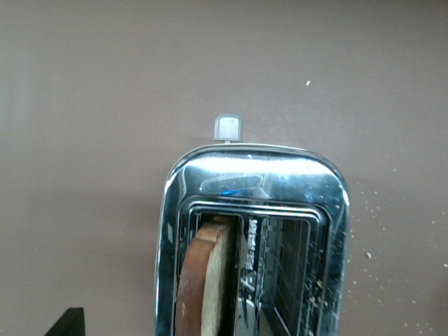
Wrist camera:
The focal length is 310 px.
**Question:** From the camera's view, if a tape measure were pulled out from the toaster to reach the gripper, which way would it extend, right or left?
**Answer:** left

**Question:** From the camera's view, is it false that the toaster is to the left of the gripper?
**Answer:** yes

